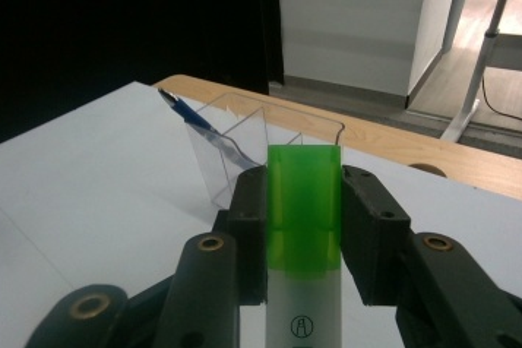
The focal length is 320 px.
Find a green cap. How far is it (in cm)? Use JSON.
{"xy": [303, 164], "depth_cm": 9.3}
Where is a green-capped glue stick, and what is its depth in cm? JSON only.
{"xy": [303, 309], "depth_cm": 9.3}
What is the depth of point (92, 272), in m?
0.284
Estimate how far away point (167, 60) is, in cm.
145.8
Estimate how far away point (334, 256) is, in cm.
9.4
